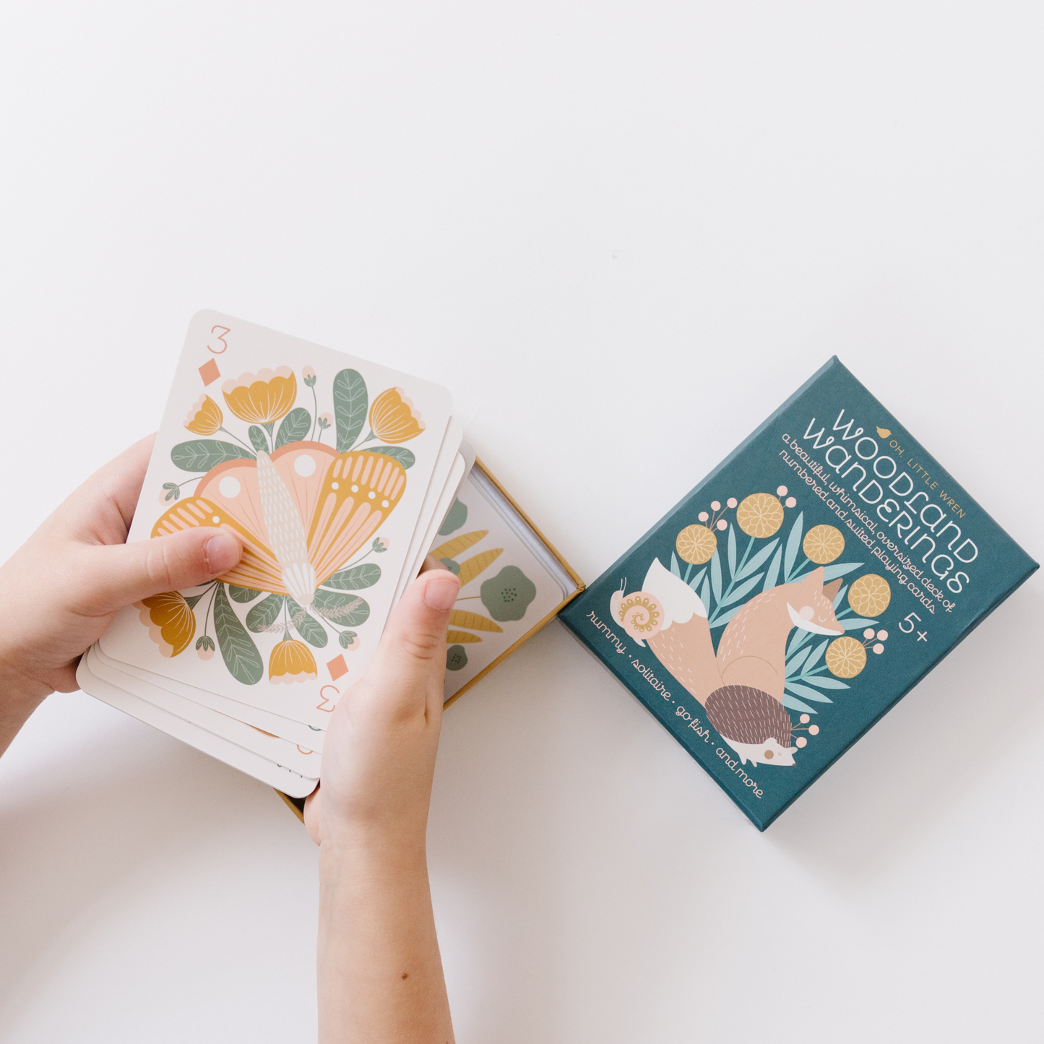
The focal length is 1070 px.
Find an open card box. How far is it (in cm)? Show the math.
Pixel: (493, 584)
Endpoints: (302, 818), (521, 508)
Apparent size = sqrt((521 - 302)^2 + (818 - 508)^2) = 380 px
True size ≈ 13.3 cm
Distance = focal length * true size / apparent size = 1070 * 13.3 / 380 = 37.5 cm
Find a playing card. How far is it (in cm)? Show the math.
Pixel: (286, 516)
Endpoints: (242, 701), (318, 347)
Apparent size = sqrt((318 - 242)^2 + (701 - 347)^2) = 362 px
True size ≈ 11.6 cm
Distance = focal length * true size / apparent size = 1070 * 11.6 / 362 = 34.3 cm
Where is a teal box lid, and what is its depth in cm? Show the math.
Pixel: (799, 594)
Endpoints: (661, 719), (936, 464)
Apparent size = sqrt((936 - 661)^2 + (719 - 464)^2) = 375 px
True size ≈ 13.0 cm
Distance = focal length * true size / apparent size = 1070 * 13.0 / 375 = 37.1 cm
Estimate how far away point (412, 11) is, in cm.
39.6
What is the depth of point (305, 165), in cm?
39.7
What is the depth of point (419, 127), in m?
0.396
